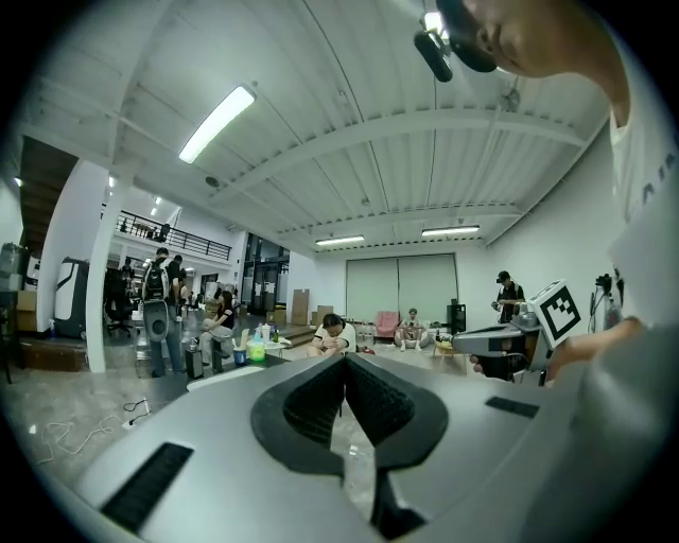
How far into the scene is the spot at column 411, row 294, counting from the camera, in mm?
4523 millimetres
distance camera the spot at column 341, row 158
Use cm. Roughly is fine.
174 centimetres
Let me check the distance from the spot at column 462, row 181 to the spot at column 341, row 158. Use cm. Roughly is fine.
181 centimetres
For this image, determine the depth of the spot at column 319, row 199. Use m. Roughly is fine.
2.63 metres
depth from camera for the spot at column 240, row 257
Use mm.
5621 millimetres
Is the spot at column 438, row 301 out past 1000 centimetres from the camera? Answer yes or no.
no
